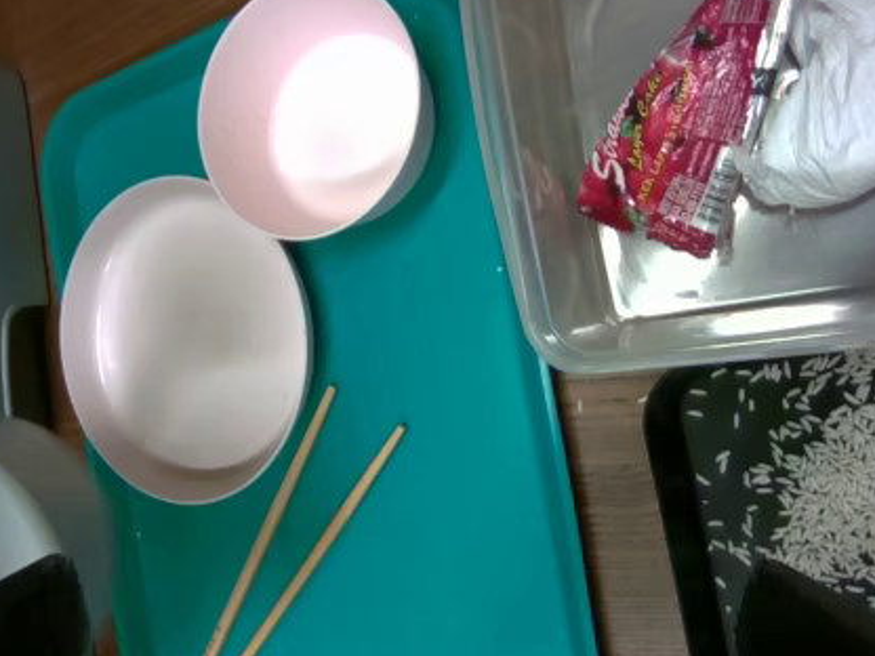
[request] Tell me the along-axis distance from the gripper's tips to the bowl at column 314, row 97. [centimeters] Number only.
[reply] 30
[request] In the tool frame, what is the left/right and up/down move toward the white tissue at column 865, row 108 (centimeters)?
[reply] 15 right, then 5 up
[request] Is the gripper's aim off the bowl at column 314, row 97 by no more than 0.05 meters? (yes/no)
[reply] No
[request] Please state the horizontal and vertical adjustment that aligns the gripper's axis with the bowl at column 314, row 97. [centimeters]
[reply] 5 left, then 4 up
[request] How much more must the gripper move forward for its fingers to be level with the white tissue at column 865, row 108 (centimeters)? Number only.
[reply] 17
